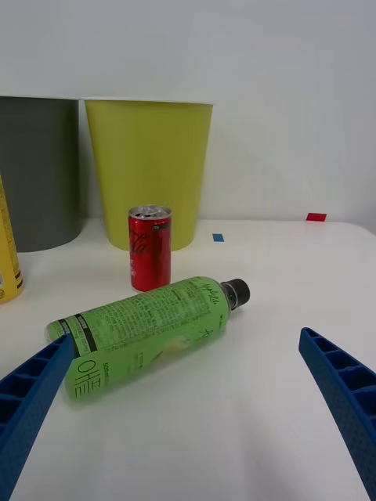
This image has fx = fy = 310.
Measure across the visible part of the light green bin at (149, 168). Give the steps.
True size ≈ 16.8 cm
Opposite edges: (96, 174), (202, 177)
Size in pixels = √((202 − 96)² + (177 − 174)²) = 106 px
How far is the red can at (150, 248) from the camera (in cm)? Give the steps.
True size ≈ 5.0 cm
Opposite edges: (129, 248), (170, 248)
Size in pixels = 170 − 129 = 41 px
Distance = focal length × true size ÷ size in pixels = 310 × 5.0 ÷ 41 = 37.8 cm
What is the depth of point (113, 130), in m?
0.41
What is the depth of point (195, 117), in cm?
41.9
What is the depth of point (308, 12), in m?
0.52
